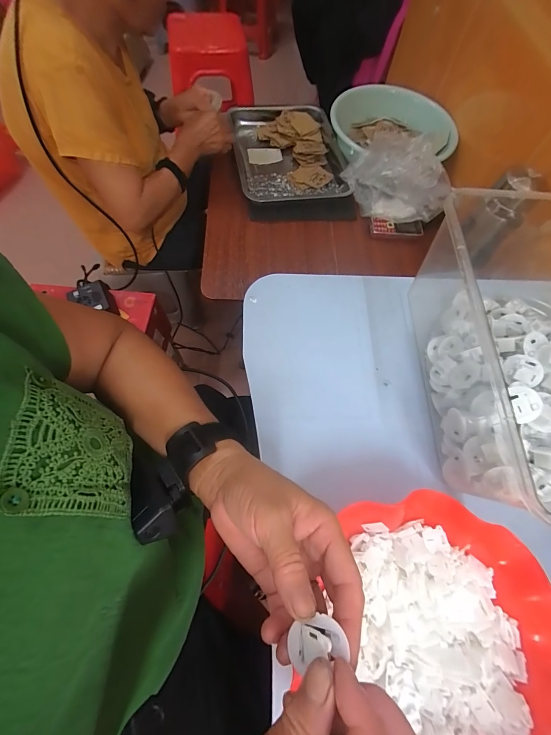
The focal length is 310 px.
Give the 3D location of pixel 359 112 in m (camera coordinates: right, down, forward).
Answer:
(0.227, -0.691, 0.851)

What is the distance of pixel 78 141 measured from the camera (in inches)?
21.44

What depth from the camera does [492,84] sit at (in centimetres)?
82.1

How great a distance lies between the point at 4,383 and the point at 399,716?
0.264 meters

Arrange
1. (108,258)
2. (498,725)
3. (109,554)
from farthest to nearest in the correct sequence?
(108,258) → (498,725) → (109,554)

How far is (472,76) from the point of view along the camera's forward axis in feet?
2.712

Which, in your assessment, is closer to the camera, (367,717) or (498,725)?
(367,717)

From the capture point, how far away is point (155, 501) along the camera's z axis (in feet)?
0.785

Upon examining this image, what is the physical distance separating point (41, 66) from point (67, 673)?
772mm

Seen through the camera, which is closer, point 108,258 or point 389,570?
point 389,570

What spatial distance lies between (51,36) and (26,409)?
639mm

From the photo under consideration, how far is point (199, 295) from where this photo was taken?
1.038 metres

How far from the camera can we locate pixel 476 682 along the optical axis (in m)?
0.249

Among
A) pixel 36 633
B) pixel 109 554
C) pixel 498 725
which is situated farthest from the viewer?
pixel 498 725

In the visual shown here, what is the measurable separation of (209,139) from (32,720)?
0.879 m

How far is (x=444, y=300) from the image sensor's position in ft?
1.393

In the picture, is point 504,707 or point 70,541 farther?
point 504,707

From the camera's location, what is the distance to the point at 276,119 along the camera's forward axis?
82.1 centimetres

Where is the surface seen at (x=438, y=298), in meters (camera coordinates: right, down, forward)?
(0.222, -0.094, 0.426)

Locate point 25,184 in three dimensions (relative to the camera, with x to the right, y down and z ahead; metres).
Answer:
(-1.033, -0.755, 1.297)

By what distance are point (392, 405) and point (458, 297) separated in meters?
0.179

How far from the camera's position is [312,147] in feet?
2.717

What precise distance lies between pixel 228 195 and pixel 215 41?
0.894 metres
